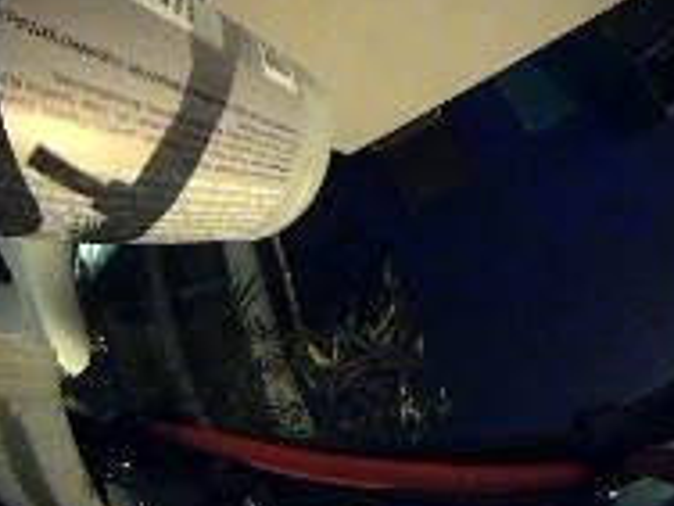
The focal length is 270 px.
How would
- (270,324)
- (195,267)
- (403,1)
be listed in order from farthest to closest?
(195,267), (270,324), (403,1)

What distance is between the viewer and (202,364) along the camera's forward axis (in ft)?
5.802

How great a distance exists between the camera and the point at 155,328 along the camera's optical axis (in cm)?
191.0

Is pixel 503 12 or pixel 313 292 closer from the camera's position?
pixel 503 12

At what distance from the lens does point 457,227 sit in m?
1.330

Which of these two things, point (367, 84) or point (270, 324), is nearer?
point (367, 84)

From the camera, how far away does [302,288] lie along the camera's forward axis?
5.150ft

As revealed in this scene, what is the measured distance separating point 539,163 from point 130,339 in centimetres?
290.5

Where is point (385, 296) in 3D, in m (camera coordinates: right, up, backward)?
(0.213, -0.198, -1.238)

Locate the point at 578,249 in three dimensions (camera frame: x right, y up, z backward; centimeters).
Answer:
(106.9, -8.7, -97.2)

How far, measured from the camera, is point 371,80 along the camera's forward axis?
0.323m

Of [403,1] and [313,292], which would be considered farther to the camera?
[313,292]

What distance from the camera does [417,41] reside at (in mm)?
263

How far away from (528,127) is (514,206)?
43.1 centimetres

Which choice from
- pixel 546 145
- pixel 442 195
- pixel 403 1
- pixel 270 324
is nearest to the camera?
pixel 403 1

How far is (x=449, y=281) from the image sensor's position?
1307 mm

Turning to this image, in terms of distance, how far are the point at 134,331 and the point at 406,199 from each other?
223.4cm

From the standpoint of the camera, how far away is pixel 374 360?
111.3 centimetres

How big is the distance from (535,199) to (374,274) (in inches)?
34.05

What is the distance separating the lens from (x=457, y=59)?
322 mm

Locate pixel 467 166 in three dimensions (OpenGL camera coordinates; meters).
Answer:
(0.732, 0.433, -1.339)

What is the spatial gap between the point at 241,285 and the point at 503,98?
6.727 ft

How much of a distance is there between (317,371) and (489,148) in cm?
137.1
